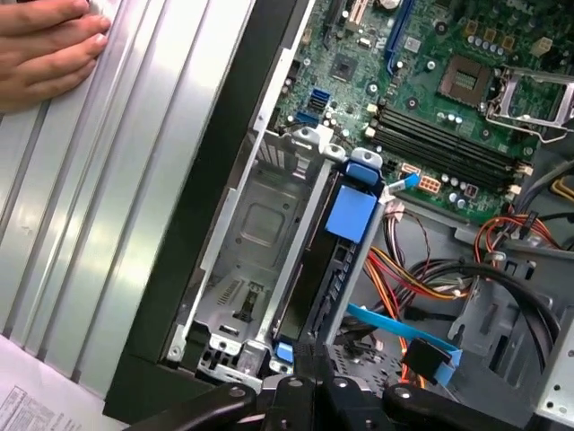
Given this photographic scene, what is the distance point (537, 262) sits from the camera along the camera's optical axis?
27.7 cm

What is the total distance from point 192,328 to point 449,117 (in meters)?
0.286

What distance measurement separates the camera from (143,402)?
18.0cm

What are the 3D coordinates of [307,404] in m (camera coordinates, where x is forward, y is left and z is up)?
(0.097, -0.006, -0.050)

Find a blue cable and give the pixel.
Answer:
(395, 328)

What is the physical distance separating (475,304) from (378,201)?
0.161 meters

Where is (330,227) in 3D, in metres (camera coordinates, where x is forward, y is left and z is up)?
(0.193, -0.024, -0.004)

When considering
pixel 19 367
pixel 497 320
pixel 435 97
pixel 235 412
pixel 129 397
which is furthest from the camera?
pixel 19 367

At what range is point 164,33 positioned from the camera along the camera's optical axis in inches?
13.66

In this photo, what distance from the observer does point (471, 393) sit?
295 mm

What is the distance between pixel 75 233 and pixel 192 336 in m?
0.240

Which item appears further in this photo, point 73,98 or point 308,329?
point 73,98

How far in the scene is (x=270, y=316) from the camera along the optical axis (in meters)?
0.197

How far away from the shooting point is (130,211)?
352 millimetres

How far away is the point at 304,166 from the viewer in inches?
10.57

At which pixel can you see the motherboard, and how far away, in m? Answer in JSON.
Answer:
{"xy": [430, 80], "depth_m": 0.330}

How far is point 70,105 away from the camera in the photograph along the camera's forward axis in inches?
13.66

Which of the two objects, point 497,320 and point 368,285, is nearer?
point 497,320

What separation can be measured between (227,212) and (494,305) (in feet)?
0.799

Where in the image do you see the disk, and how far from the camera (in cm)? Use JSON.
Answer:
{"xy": [347, 215], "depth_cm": 19.3}
